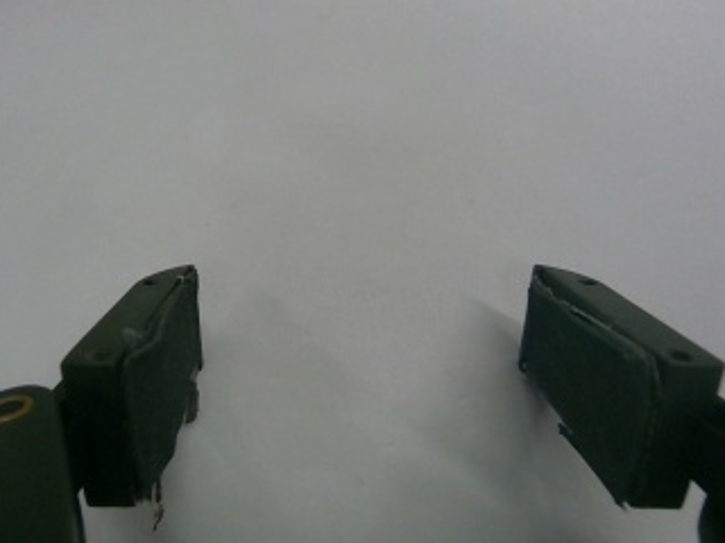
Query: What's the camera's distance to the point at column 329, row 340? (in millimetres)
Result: 112 mm
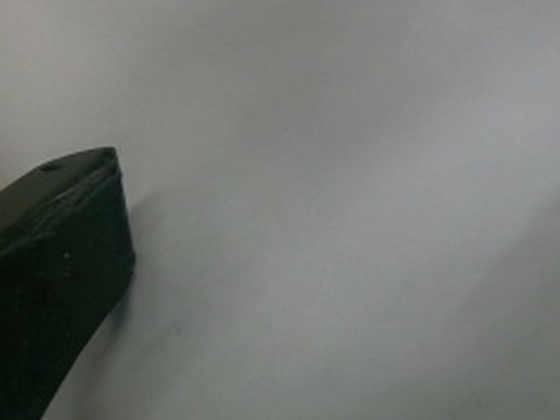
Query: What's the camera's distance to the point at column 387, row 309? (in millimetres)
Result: 93 mm
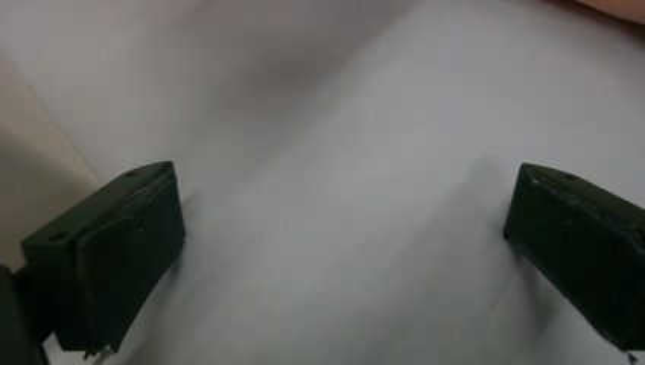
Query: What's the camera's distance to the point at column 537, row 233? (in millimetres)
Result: 76 mm
